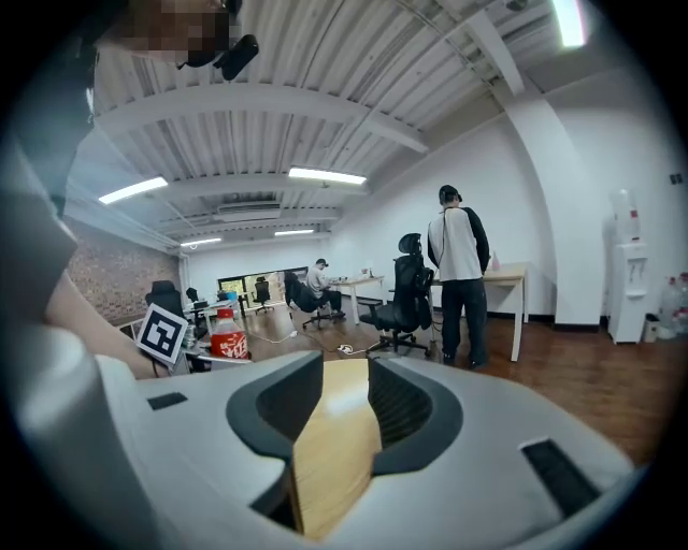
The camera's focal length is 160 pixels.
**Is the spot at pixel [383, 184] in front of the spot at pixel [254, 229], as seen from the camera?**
Yes

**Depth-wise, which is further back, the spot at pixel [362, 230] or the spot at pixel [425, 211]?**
The spot at pixel [362, 230]

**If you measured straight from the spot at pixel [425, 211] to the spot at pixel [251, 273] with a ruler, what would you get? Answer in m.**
4.9m

